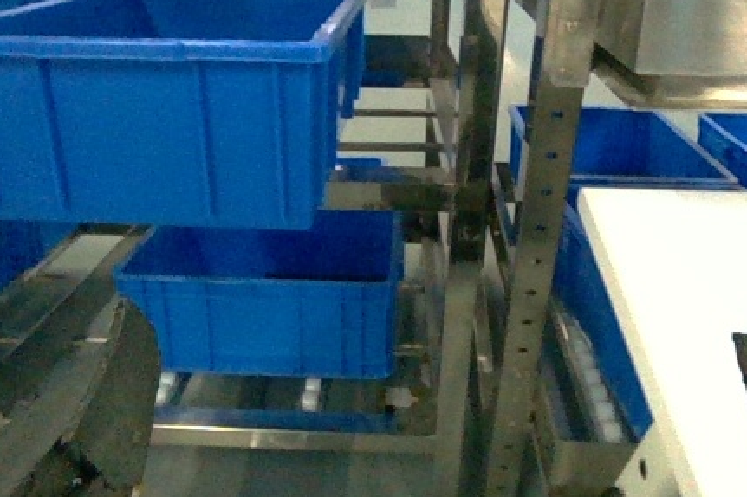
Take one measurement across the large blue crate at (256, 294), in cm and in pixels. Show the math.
Physical size ≈ 38.6 cm
Edges: (125, 294), (396, 294)
Size in the image = 396 − 125 = 271 px
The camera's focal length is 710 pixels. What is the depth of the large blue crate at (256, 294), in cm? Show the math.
Distance from the camera = focal length × physical size / size in the image = 710 × 38.6 / 271 = 101.1 cm
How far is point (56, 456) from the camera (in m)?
0.08
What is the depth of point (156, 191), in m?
0.63
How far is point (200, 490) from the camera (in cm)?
118.3
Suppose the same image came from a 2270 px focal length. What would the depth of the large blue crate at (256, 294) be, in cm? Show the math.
Distance from the camera = focal length × physical size / size in the image = 2270 × 38.6 / 271 = 323.3 cm
